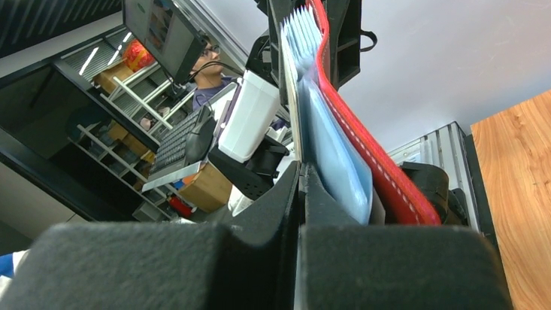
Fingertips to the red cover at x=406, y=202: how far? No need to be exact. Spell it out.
Sixty millimetres
